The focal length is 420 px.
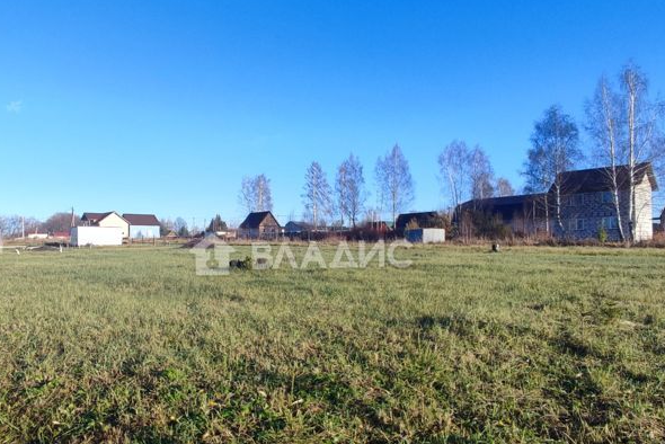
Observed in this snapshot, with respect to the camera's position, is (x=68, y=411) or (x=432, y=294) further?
(x=432, y=294)

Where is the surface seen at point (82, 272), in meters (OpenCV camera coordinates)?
(-8.78, 1.81, 13.91)

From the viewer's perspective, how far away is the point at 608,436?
8.75 feet

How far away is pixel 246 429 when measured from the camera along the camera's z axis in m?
2.68

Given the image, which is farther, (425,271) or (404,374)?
(425,271)

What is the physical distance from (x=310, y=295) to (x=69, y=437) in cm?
535

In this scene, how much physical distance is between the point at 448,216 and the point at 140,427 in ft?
128

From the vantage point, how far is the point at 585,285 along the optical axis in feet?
29.0

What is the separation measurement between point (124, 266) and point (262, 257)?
5.60 m

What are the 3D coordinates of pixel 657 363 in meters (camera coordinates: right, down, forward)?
(2.84, 1.28, 3.88)

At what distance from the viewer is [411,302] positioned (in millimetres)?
6917

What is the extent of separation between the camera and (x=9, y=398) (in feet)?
10.3

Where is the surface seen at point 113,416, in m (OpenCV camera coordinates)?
(-1.62, 1.44, 2.84)

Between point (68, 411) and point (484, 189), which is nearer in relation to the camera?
point (68, 411)

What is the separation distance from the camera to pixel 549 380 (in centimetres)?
353

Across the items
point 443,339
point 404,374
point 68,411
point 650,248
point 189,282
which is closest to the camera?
point 68,411

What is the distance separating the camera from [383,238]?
36.6m

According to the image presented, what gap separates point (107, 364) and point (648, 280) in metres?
10.7

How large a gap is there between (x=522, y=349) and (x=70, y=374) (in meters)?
4.37

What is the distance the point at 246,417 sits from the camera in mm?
2828

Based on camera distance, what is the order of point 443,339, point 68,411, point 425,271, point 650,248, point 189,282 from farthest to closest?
1. point 650,248
2. point 425,271
3. point 189,282
4. point 443,339
5. point 68,411

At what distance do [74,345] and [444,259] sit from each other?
1448 cm

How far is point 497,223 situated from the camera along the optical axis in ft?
112
